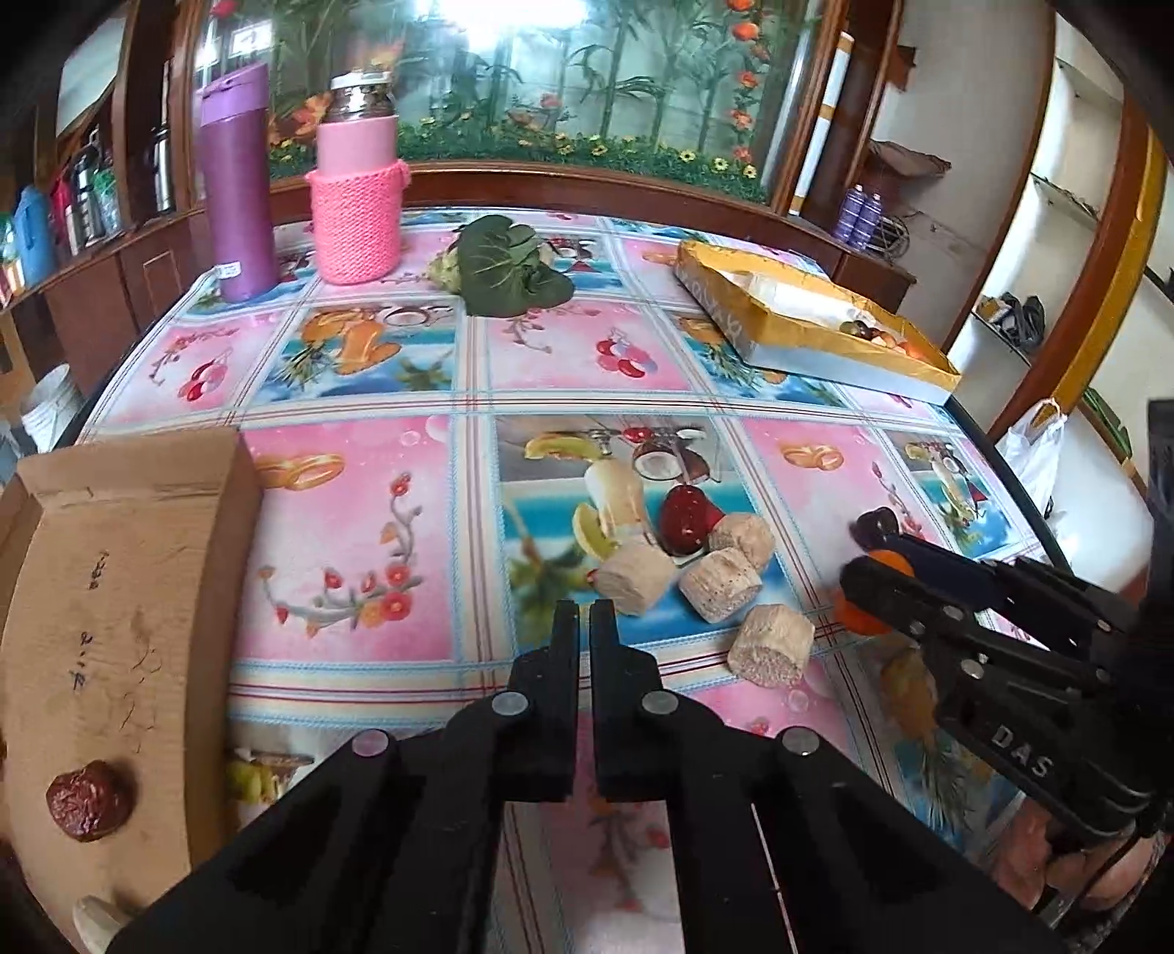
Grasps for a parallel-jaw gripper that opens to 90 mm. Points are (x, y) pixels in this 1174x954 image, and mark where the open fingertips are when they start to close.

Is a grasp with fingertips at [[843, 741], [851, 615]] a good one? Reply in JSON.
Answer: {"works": false, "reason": "misses"}

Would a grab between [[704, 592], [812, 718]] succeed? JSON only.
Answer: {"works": false, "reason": "blocked"}

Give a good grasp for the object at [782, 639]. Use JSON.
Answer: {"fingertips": [[744, 726], [781, 600]]}

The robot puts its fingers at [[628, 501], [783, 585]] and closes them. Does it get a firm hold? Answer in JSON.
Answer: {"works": true}

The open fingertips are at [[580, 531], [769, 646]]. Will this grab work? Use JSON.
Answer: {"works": false, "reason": "blocked"}

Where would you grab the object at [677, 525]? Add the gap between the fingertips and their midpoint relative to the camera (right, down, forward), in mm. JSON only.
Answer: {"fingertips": [[613, 508], [796, 578]], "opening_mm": 89, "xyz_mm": [53, 22, 188]}

